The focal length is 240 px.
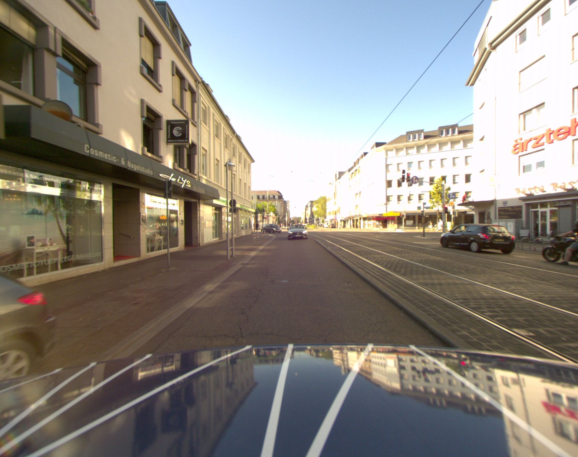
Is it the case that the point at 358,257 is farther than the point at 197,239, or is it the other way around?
the point at 197,239

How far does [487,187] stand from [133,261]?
27.1 meters

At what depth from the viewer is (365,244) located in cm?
1726

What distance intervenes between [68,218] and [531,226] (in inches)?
1028

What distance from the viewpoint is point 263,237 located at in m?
27.1

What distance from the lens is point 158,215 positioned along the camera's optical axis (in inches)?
478

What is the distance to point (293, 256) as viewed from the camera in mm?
12278

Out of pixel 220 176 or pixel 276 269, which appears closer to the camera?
pixel 276 269

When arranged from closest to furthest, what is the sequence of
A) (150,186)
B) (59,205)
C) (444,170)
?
(59,205)
(150,186)
(444,170)

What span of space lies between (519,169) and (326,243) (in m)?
15.2

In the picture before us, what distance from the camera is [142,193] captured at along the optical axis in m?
9.92

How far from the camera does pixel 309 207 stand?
189 feet

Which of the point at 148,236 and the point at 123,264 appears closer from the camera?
the point at 123,264

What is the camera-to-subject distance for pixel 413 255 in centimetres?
1163

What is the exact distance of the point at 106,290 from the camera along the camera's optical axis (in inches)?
239

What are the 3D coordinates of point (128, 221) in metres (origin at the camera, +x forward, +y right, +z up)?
(9.70, -6.58, 0.30)

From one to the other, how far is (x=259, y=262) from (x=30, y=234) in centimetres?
708

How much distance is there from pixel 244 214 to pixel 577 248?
27.1 meters

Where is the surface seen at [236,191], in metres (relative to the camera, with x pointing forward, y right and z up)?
(26.35, -5.91, 4.15)

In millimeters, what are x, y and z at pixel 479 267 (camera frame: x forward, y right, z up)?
(8287, 6724, -1369)

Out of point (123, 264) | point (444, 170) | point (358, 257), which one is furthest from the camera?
point (444, 170)

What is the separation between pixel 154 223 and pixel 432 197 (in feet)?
139

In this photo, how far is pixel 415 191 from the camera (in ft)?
145
